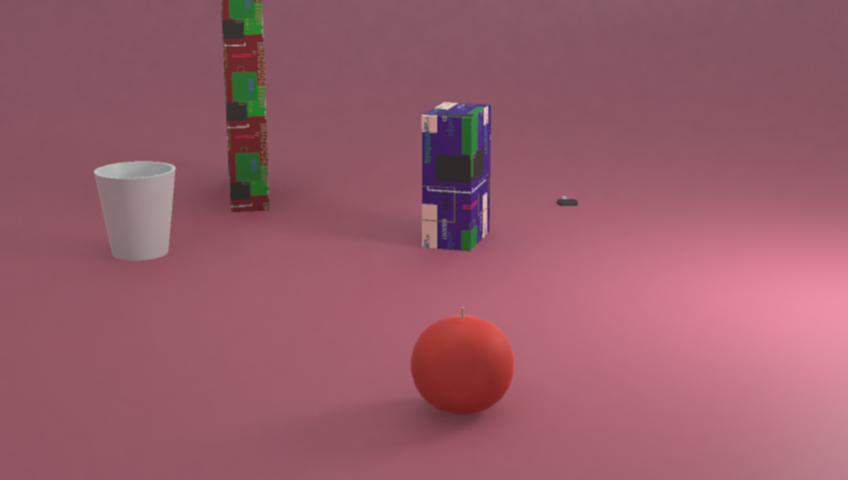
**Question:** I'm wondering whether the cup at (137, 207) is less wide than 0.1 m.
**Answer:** Yep

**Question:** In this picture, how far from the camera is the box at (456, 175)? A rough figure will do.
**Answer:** 1.5 m

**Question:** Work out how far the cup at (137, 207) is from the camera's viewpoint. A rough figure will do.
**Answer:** 1.4 m

